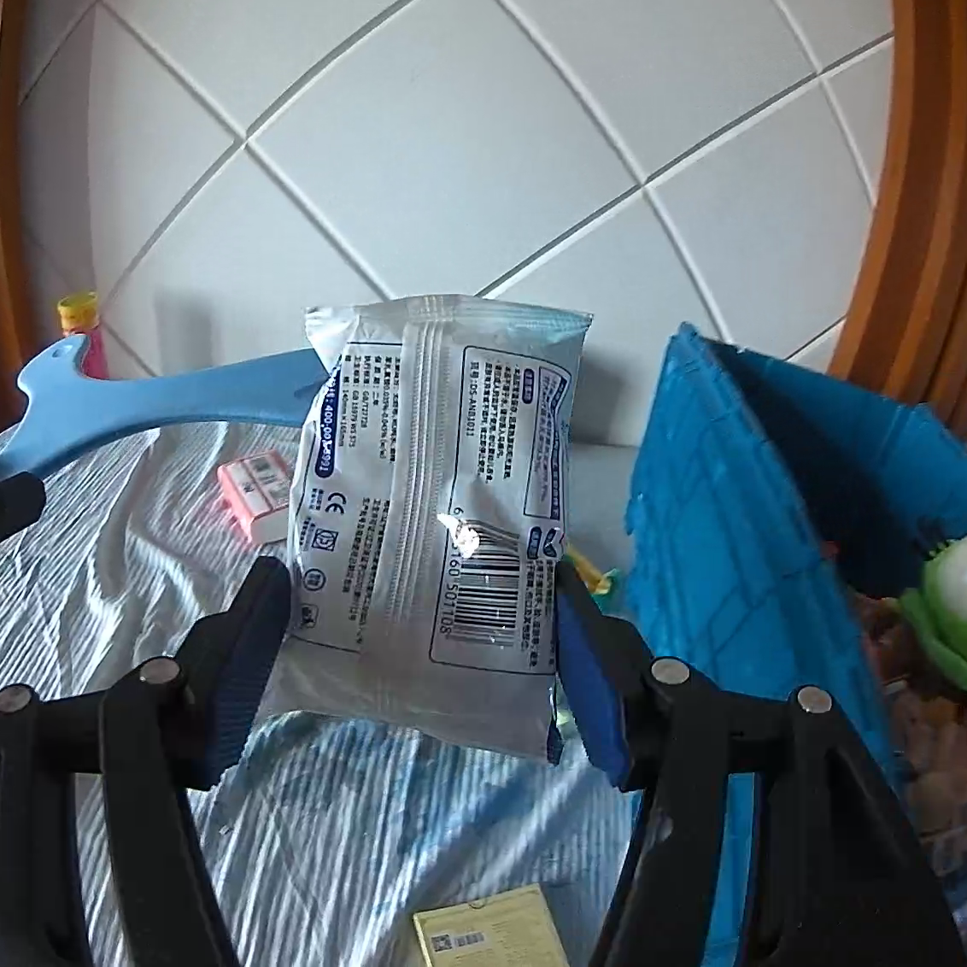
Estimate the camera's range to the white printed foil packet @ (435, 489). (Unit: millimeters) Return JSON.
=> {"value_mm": 117}
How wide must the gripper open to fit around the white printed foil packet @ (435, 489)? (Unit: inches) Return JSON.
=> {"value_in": 2.5}
